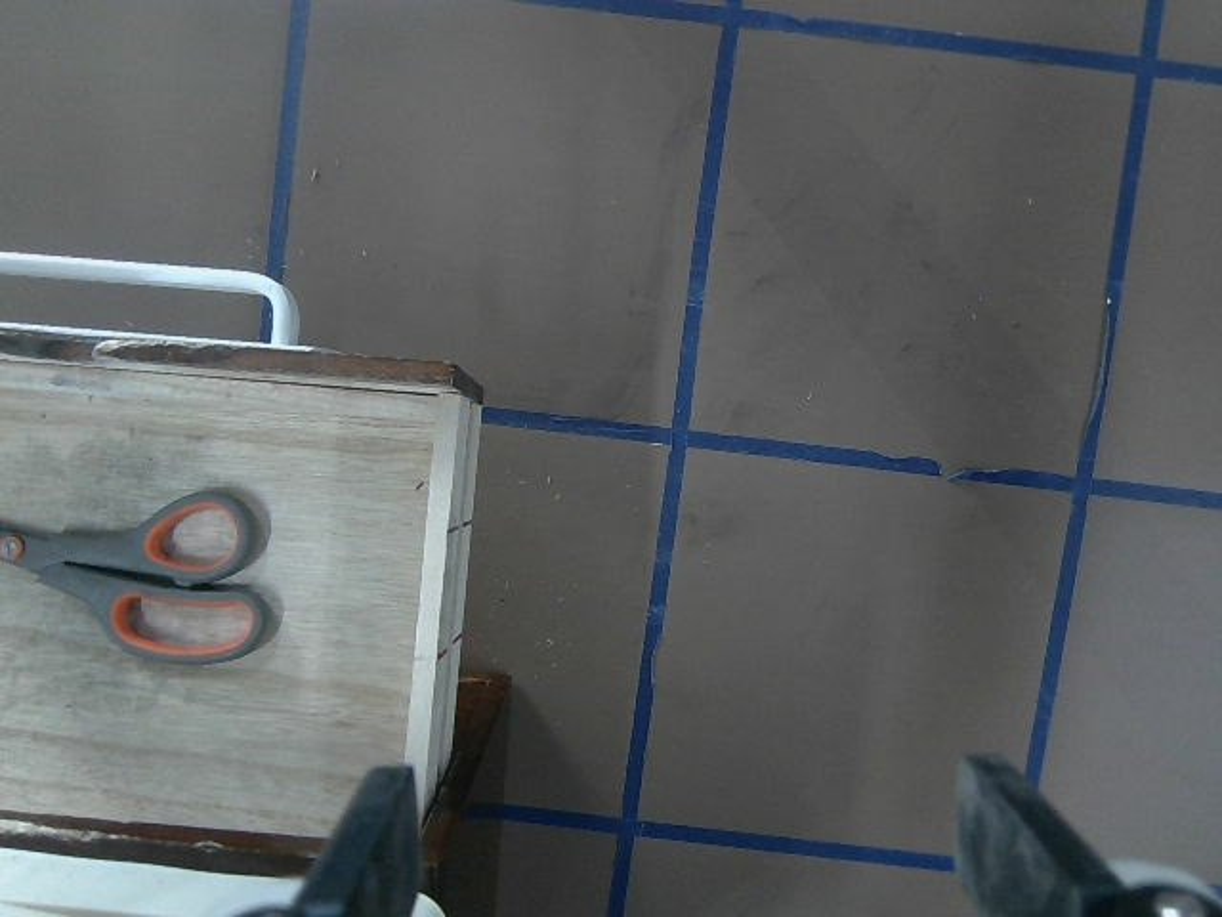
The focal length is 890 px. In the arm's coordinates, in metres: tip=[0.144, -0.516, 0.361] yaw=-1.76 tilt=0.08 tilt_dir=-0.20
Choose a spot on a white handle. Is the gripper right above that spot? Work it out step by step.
White handle: pixel (14, 262)
Where the gripper would land: (641, 546)
Gap right in the picture ~ -0.265 m
Gap up in the picture ~ 0.142 m
Picture right, in the arm's axes = (cos(yaw), sin(yaw)) = (cos(-1.76), sin(-1.76)) = (-0.188, -0.982)
Picture up, in the arm's axes = (-sin(yaw), cos(yaw)) = (0.982, -0.188)
Move = gap right * picture right + gap up * picture up = -0.265 * (-0.188, -0.982) + 0.142 * (0.982, -0.188) = (0.189, 0.234) m
Target = tip + move = (0.144, -0.516) + (0.189, 0.234) = (0.333, -0.282) m
Length of the move = sqrt(0.189**2 + 0.234**2) = 0.301 m
Lined up (within 0.02 m)? 0.301 >= 0.02, so no
